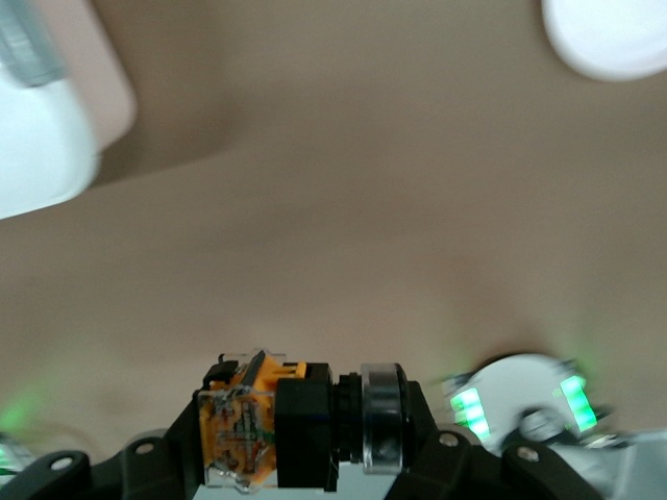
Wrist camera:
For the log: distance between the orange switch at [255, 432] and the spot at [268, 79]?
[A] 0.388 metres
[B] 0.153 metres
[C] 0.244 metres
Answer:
[A] 0.388 metres
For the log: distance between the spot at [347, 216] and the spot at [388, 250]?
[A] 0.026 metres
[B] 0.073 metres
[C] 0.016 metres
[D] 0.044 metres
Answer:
[B] 0.073 metres
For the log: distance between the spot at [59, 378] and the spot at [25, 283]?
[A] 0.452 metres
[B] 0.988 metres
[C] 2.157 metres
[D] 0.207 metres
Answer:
[D] 0.207 metres
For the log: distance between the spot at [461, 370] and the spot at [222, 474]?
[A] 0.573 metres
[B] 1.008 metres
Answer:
[A] 0.573 metres
